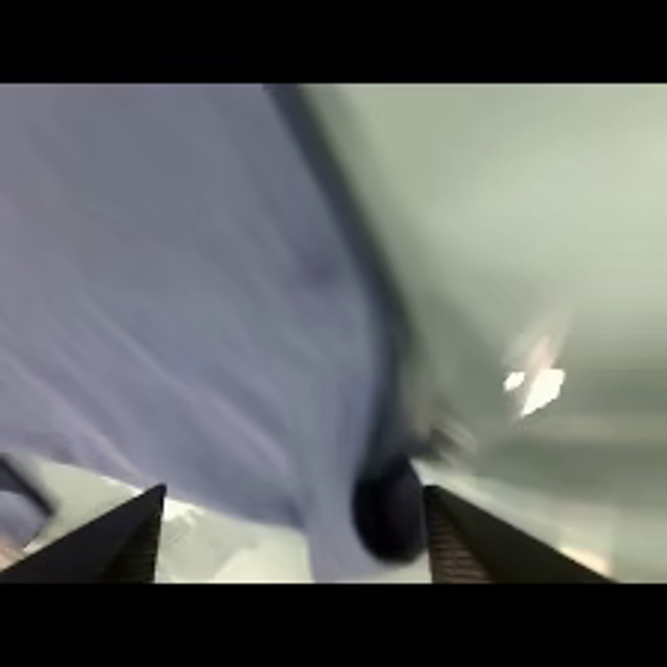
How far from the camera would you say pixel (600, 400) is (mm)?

Approximately 146 mm.

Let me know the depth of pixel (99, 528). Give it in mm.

I'd estimate 159 mm.

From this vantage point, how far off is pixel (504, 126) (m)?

I'd say 0.122 m.

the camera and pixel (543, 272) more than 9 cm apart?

yes

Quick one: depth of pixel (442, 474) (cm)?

Depth: 19.5 cm.

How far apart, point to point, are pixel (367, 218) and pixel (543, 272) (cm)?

About 4.1 cm.

